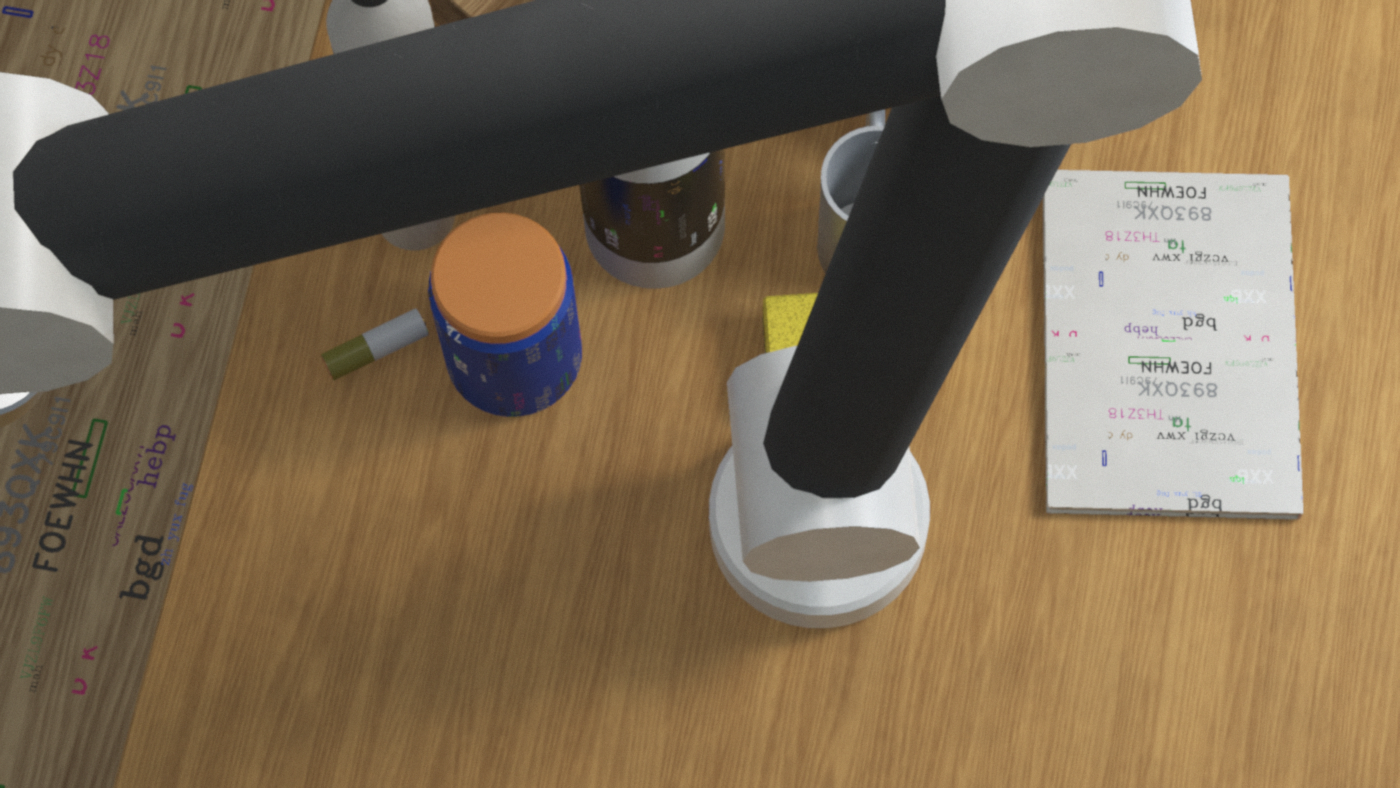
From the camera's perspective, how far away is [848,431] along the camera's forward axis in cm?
151.4

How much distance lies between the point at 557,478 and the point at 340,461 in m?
0.13

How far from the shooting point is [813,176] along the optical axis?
6.074 ft

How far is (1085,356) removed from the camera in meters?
1.79

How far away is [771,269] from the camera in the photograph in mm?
1829

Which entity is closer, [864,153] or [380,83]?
[380,83]

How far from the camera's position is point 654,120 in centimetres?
115.7

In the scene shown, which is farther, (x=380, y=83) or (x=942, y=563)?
(x=942, y=563)

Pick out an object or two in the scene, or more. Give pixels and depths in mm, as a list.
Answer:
- battery (375, 344): 1796 mm

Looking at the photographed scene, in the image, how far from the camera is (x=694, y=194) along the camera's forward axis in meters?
1.72

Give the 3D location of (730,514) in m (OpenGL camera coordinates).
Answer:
(0.018, -0.071, -1.736)

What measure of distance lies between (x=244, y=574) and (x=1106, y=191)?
0.58 metres

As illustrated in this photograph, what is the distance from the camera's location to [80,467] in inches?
96.91

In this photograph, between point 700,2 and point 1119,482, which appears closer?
point 700,2

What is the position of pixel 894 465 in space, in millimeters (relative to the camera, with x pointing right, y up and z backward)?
(105, -39, -1592)

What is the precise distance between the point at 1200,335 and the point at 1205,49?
0.665 feet

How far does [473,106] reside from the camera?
1168 millimetres

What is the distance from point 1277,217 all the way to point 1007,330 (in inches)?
7.19
